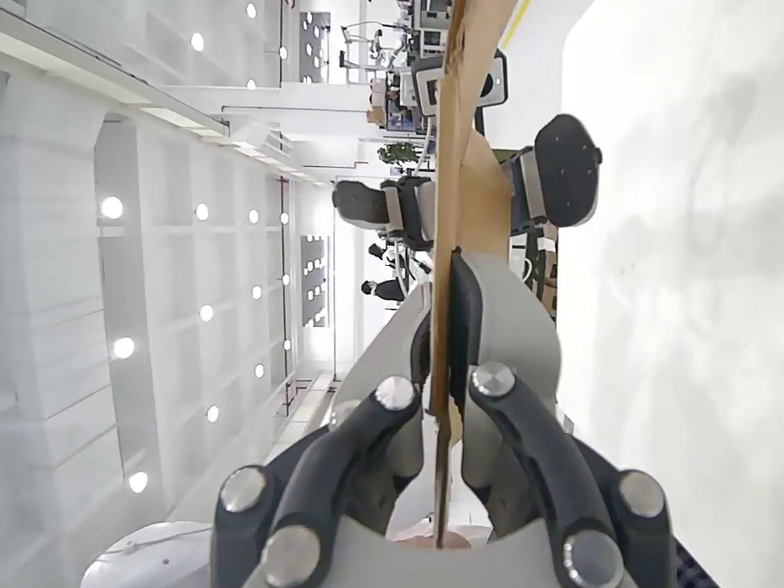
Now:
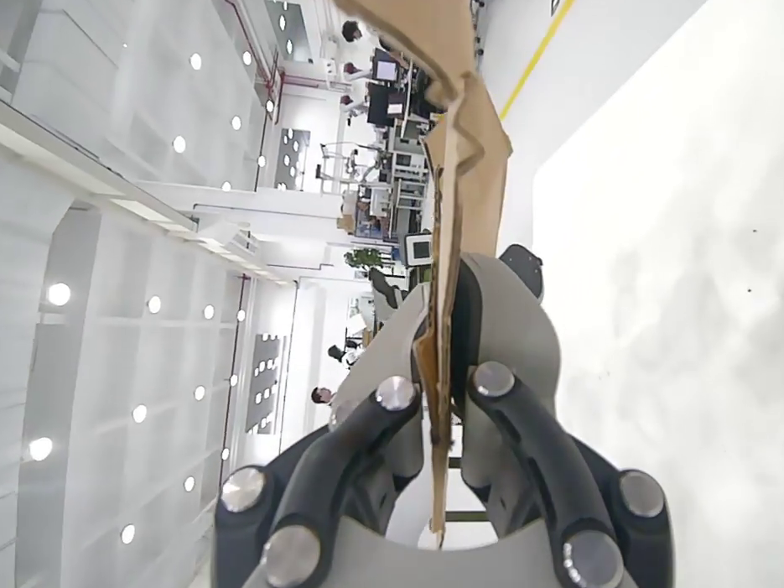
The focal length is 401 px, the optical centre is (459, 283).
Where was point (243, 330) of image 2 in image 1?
[288, 233]
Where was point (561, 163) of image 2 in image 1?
[593, 24]
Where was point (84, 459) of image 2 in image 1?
[164, 353]
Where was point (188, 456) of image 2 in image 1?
[255, 348]
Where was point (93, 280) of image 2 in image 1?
[141, 192]
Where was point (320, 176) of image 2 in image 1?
[345, 64]
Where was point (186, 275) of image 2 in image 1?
[227, 181]
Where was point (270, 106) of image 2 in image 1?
out of view
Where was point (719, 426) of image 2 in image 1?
[745, 323]
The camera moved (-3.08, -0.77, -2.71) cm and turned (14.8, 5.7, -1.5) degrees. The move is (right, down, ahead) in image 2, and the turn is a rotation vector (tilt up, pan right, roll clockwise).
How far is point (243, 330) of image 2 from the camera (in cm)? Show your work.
In image 1: (288, 233)
Lens distortion: small
Corrected for the turn = (288, 233) rotated by (-14.8, -5.7, 1.5) degrees = (239, 332)
Parallax in x = 239 − 243 = -4 px, too small to triangulate
Depth by eye ≈ 688.1 cm
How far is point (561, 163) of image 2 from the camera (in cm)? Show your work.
In image 1: (593, 24)
Lens distortion: too large to triangulate
Depth by eye ≈ 63.0 cm
